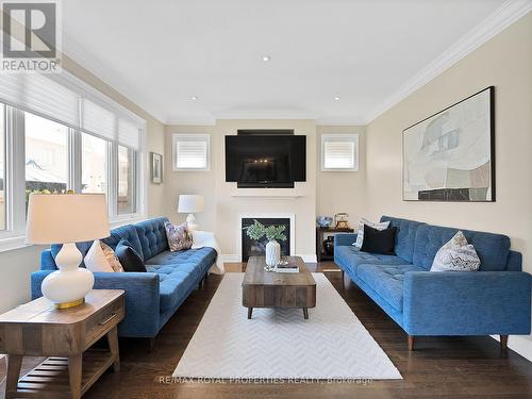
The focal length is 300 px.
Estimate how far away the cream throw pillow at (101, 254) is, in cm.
238.5
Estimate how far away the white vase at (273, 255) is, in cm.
341.9
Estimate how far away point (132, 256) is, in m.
2.570
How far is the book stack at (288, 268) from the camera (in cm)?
333.6
